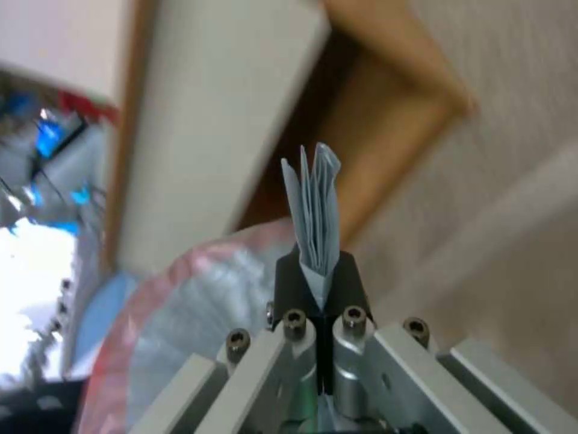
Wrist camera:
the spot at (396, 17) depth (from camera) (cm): 45.2
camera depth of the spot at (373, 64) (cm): 51.8
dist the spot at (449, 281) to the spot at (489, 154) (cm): 14.7
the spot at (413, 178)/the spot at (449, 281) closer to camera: spot at (449, 281)
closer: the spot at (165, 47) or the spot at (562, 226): spot at (165, 47)
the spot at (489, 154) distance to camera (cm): 41.0
